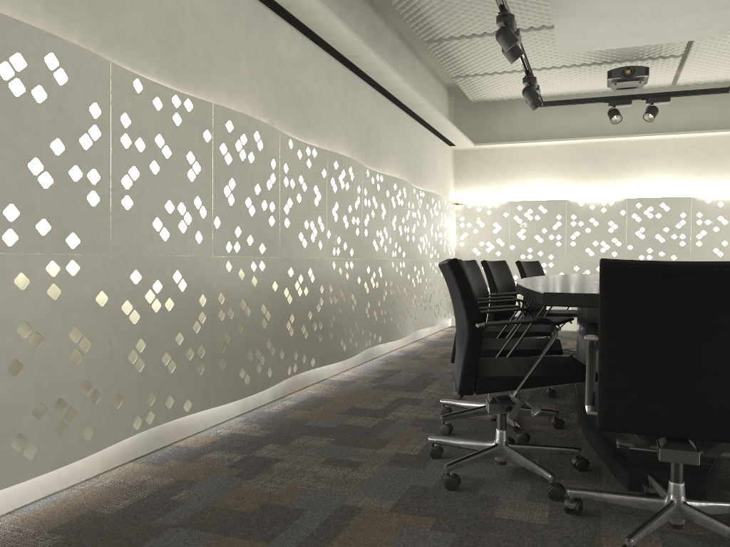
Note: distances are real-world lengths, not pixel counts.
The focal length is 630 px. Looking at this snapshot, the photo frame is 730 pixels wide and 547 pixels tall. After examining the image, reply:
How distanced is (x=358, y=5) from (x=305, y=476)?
3.42 meters

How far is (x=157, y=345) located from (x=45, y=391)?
523 mm

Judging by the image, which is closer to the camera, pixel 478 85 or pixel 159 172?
pixel 159 172

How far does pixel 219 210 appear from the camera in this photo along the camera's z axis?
2.74 metres

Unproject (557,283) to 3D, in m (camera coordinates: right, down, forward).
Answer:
(0.79, 0.04, 2.61)

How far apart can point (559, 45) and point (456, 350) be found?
274cm

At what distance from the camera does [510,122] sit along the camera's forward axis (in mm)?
7060

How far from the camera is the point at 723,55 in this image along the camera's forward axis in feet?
17.4

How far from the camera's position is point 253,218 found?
9.92 feet

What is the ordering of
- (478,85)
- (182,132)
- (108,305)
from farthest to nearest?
(478,85), (182,132), (108,305)

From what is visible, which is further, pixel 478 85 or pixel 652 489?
pixel 478 85

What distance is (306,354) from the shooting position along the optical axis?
3.60m

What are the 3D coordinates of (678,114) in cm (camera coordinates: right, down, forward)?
(320, -163, 646)

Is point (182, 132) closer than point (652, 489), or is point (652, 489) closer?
point (652, 489)

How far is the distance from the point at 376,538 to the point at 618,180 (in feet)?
19.3

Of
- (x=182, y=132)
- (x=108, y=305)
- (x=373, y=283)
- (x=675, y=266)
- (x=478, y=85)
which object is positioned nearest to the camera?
(x=675, y=266)

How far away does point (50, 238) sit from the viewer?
1.92 m

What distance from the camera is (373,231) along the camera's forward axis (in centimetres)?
457

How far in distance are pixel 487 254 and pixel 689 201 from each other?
2076 mm

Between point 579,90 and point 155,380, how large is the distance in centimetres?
550

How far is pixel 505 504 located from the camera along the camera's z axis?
6.37 ft

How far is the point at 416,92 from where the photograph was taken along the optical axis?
15.8 feet

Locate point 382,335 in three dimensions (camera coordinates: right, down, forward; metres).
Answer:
(0.13, 0.48, 4.84)
